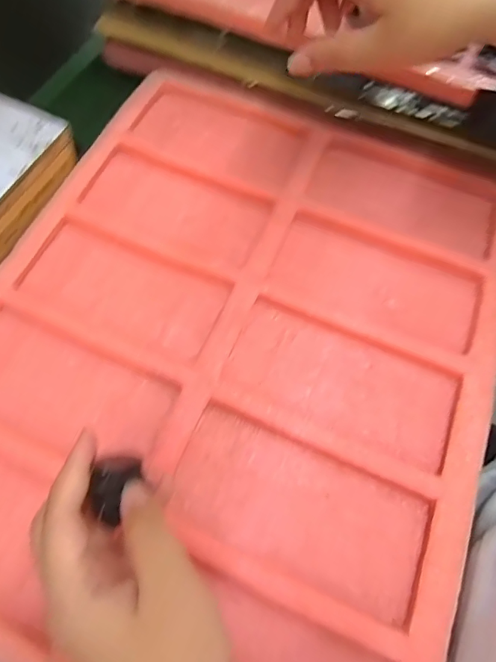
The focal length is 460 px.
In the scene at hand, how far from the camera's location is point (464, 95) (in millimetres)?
408

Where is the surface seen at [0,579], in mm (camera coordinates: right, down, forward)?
(-150, 150, 252)

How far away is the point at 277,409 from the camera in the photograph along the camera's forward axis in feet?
1.082

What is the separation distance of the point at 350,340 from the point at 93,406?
201mm

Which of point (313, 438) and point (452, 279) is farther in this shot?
point (452, 279)

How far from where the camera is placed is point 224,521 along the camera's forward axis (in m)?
0.291

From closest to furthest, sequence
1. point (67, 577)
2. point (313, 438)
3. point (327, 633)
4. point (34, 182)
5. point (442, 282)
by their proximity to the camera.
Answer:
point (67, 577) → point (327, 633) → point (313, 438) → point (34, 182) → point (442, 282)

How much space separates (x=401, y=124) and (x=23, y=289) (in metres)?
0.360

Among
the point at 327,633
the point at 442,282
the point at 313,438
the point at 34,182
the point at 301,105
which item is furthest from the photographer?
the point at 301,105

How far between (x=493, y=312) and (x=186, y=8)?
378mm

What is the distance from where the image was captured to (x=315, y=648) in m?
0.269

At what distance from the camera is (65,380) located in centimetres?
31.5

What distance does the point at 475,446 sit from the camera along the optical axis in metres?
0.331

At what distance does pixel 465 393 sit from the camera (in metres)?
0.352

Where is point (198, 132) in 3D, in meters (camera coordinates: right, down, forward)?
(-0.051, -0.192, 0.449)

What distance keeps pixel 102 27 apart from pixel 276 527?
0.500 m

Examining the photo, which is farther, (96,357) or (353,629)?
(96,357)

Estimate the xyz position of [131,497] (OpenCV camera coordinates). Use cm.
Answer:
(-5.7, 8.1, 21.3)

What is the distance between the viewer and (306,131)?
46.2 centimetres

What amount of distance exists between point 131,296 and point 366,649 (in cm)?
27.4

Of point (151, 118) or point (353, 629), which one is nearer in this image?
point (353, 629)

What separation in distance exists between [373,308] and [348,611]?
0.213 metres

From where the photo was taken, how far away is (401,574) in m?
0.295
